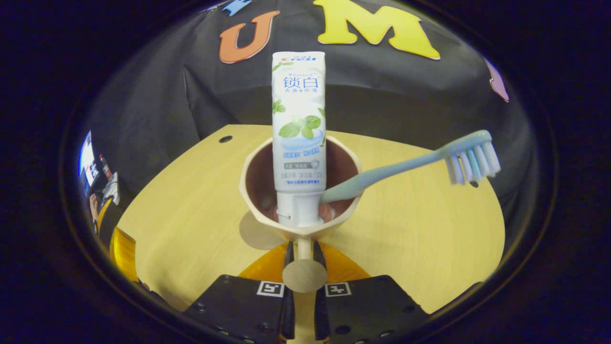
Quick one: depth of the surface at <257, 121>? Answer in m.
Around 0.508 metres
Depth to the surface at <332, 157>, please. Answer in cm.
Around 11.7 centimetres
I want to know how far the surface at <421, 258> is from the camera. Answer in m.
Around 0.134 metres
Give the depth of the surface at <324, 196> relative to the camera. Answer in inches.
Around 3.7 inches
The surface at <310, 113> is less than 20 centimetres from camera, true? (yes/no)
Yes
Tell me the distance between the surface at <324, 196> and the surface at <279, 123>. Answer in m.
Around 0.059 metres
